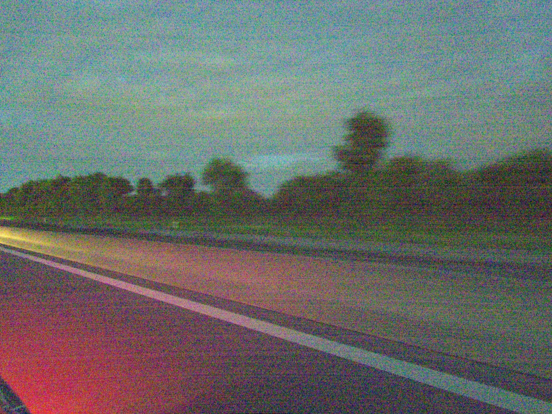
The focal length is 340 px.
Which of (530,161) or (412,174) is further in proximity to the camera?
(412,174)

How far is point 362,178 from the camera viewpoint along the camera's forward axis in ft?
97.1

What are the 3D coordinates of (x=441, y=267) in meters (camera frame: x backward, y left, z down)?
(-5.81, -2.73, 0.97)

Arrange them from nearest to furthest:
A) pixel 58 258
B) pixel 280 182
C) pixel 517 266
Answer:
pixel 517 266
pixel 58 258
pixel 280 182

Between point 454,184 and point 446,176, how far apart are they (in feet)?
7.82

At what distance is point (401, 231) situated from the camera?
26282 mm

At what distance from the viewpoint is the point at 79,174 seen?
74561mm

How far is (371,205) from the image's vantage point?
29.0m

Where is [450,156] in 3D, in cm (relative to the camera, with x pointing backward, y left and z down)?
(-2638, -1312, -367)

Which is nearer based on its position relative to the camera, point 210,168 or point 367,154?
point 367,154

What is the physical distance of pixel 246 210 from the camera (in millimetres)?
39563

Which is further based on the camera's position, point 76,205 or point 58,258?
point 76,205

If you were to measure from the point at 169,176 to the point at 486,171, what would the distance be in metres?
38.9

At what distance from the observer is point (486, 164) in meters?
24.5

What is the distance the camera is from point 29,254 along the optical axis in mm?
11800

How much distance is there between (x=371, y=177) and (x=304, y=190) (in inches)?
256

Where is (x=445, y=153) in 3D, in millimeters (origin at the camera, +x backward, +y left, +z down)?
(-26572, -12830, -3927)

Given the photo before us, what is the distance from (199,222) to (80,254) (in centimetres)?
3397

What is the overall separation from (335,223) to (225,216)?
1560cm

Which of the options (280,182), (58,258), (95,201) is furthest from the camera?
(95,201)

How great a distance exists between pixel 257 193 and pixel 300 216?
26.8 feet

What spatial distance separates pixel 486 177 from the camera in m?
24.3

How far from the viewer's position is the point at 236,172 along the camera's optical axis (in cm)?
4089
